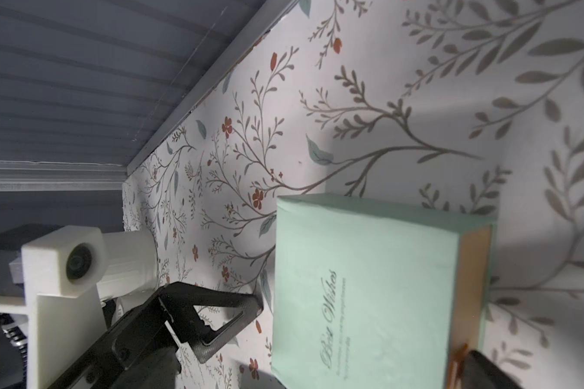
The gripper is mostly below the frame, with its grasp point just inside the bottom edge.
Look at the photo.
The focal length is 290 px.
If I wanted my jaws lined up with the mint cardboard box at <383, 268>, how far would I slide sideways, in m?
Right by 0.020 m
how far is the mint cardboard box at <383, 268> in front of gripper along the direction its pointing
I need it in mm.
15 mm
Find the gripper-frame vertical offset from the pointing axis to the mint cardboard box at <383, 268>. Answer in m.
Up by 0.026 m
